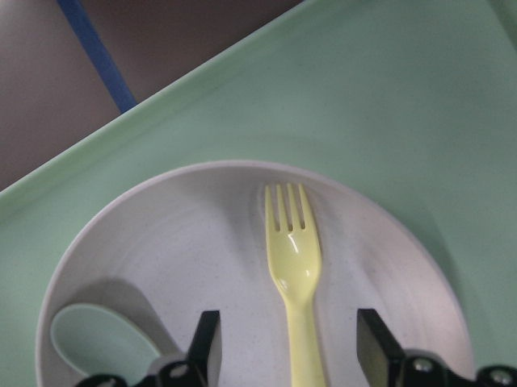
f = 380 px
With respect to the gripper, is the rectangular mint-green tray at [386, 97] located on the left or on the right?
[1] right
[2] left
[1]

To point directly at the rectangular mint-green tray, which way does the arm need to shift in the wrist camera view, upward or downward?
[1] up
[2] down
[1]

Given the gripper's current pointing direction, how far ahead of the fingertips is the rectangular mint-green tray?
28 millimeters

